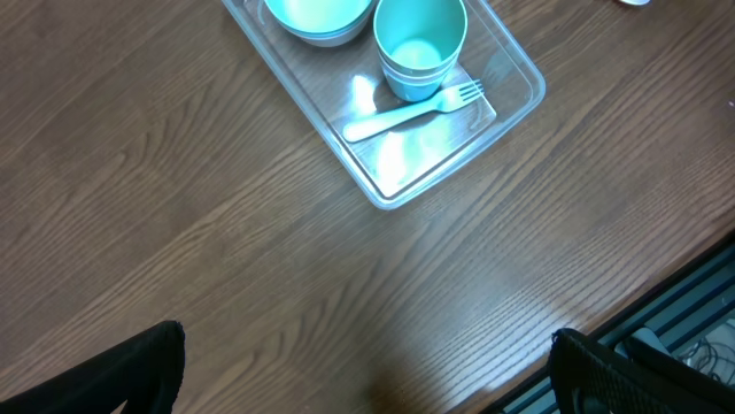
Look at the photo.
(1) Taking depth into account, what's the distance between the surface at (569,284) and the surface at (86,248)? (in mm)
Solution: Roughly 564 mm.
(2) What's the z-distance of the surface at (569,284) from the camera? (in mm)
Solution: Roughly 412 mm.
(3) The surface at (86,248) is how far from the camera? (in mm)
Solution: Roughly 444 mm.
